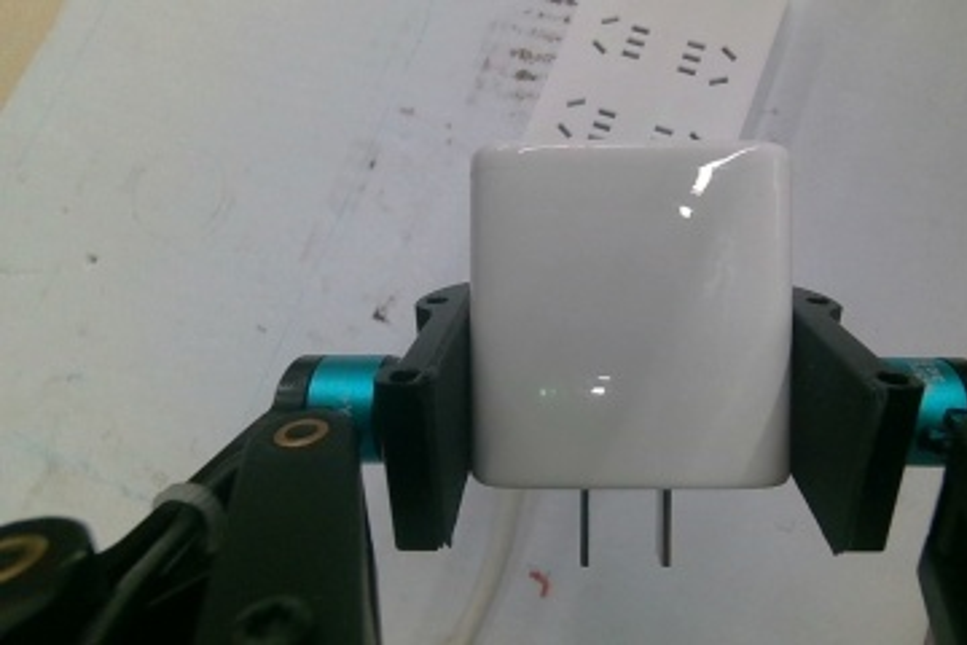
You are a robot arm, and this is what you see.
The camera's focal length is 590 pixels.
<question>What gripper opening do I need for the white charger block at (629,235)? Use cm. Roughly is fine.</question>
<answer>5 centimetres.</answer>
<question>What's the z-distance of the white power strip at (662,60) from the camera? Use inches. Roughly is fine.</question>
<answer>10 inches.</answer>
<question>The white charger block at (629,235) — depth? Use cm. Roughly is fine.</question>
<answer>9 centimetres.</answer>
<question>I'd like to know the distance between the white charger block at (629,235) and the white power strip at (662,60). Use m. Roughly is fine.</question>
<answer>0.19 metres.</answer>
